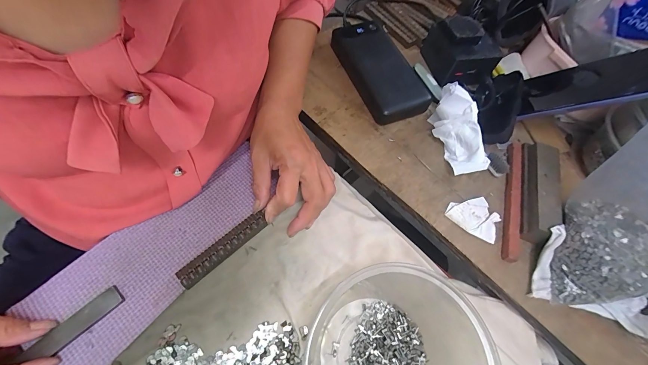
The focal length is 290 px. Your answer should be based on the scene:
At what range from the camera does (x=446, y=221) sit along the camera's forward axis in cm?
30.3

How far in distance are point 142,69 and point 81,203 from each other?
192mm

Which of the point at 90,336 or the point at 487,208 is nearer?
the point at 90,336

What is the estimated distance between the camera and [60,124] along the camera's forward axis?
0.198 metres

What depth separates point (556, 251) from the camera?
279 millimetres

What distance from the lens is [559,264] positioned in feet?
0.904

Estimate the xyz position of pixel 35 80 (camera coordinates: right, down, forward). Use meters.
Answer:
(-0.159, -0.057, 0.158)

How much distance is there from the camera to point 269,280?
0.281m

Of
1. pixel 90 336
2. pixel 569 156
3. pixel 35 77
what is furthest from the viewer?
pixel 569 156

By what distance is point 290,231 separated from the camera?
0.974 ft

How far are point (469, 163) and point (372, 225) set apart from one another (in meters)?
0.129

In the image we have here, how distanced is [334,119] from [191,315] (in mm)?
255

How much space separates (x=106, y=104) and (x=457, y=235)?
32.3cm

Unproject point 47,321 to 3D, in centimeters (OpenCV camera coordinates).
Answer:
(-23.7, 11.8, 24.4)

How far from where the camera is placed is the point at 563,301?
27.0 centimetres

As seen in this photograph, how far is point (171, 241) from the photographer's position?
0.291 meters

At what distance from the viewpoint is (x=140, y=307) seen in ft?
0.857

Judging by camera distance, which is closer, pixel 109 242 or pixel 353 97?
pixel 109 242

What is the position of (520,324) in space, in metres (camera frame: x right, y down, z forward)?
(0.198, 0.143, 0.287)

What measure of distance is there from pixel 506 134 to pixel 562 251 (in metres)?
0.127

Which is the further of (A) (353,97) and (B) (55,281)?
(A) (353,97)

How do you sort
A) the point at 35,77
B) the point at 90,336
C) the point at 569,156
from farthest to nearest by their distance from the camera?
the point at 569,156 > the point at 90,336 > the point at 35,77

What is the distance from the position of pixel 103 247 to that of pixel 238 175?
0.147 m
